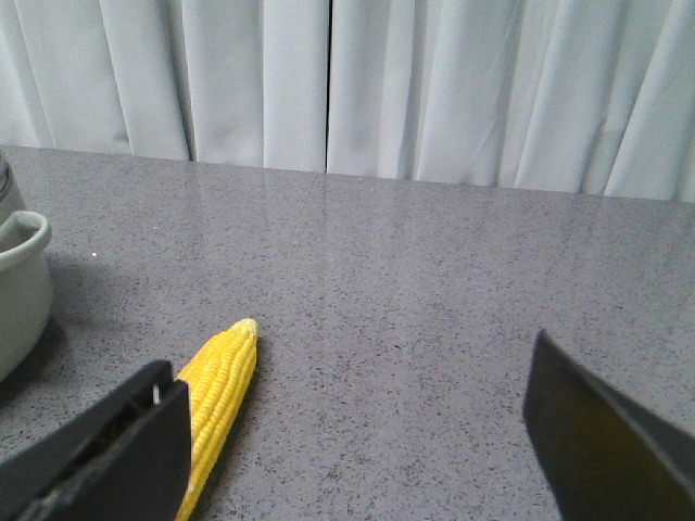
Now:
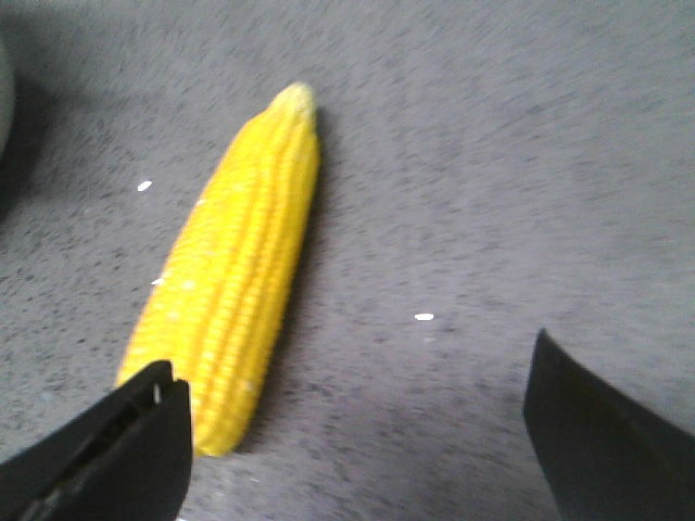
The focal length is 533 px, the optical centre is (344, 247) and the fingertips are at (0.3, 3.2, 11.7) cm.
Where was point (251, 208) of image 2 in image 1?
[212, 380]
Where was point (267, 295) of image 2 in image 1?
[213, 435]
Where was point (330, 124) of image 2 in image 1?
[266, 347]
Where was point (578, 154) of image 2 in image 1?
[421, 373]
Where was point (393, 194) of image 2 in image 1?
[303, 391]
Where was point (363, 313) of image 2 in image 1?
[274, 464]
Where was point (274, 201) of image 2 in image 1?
[227, 378]
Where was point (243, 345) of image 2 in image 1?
[194, 461]
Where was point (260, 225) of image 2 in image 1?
[216, 390]
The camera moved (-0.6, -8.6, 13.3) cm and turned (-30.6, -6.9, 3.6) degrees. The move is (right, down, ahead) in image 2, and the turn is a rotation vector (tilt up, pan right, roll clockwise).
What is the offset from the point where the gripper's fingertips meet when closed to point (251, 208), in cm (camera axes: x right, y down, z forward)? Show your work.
Same point in image 1: (212, 380)
Lens distortion: small
Corrected for the turn = (212, 380) rotated by (30.6, 6.9, -3.6) degrees = (278, 94)
Parallax in y = 94 - 208 = -114 px
Pixels from centre = 94 - 247 = -153 px
Depth = (focal length * move down - pixels from centre * move ahead) / parallax = (533 * (-8.6) - (-153) * 13.3) / (-114) = (-4583.8 - (-2034.9)) / (-114) = -2548.9 / (-114) = 22.4 cm
Right of the camera = (x - centre x) * depth / focal length = (251 - 344) * 22.4 / 533 = -3.9 cm
Down from the camera = (y - centre y) * depth / focal length = (208 - 247) * 22.4 / 533 = -1.6 cm
Offset = (right, down, depth) - fingertips = (-3.9, -1.6, 22.4) - (0.3, 3.2, 11.7) = (-4.2, -4.8, 10.7) cm
Between the fingers? no
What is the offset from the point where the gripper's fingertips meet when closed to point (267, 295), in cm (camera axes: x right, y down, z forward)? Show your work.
Same point in image 1: (213, 435)
Lens distortion: small
Corrected for the turn = (213, 435) rotated by (30.6, 6.9, -3.6) degrees = (287, 146)
Parallax in y = 146 - 295 = -149 px
Pixels from centre = 146 - 247 = -101 px
Depth = (focal length * move down - pixels from centre * move ahead) / parallax = (533 * (-8.6) - (-101) * 13.3) / (-149) = (-4583.8 - (-1343.3)) / (-149) = -3240.5 / (-149) = 21.7 cm
Right of the camera = (x - centre x) * depth / focal length = (267 - 344) * 21.7 / 533 = -3.1 cm
Down from the camera = (y - centre y) * depth / focal length = (295 - 247) * 21.7 / 533 = 2.0 cm
Offset = (right, down, depth) - fingertips = (-3.1, 2.0, 21.7) - (0.3, 3.2, 11.7) = (-3.4, -1.2, 10.0) cm
Between the fingers? no
